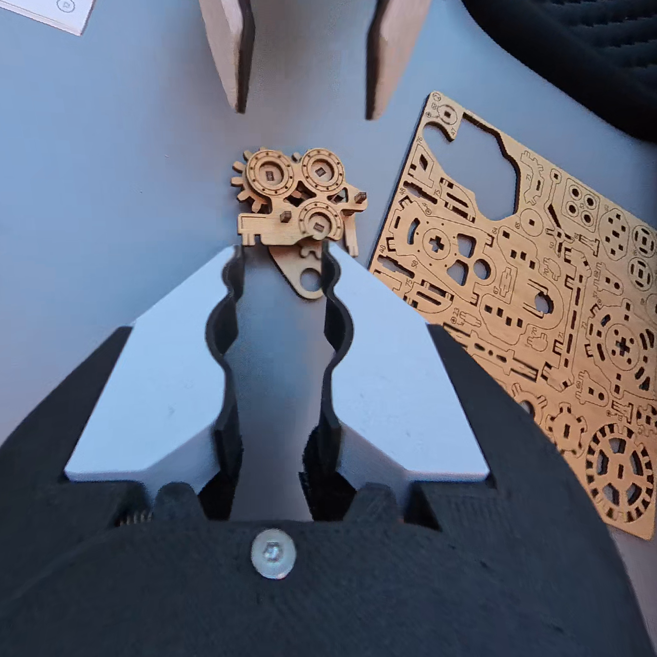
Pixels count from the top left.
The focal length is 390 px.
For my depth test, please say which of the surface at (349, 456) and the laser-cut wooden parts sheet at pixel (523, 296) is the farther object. The laser-cut wooden parts sheet at pixel (523, 296) sits farther back.
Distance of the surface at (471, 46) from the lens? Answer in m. 0.210 meters from the camera.
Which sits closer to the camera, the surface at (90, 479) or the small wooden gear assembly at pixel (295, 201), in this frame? the surface at (90, 479)
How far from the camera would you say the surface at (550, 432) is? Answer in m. 0.202 meters or so.
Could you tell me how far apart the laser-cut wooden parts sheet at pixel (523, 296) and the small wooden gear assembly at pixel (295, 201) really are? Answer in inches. Somewhere around 4.9 inches.
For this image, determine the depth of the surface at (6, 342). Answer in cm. Somewhere near 11.7 centimeters.
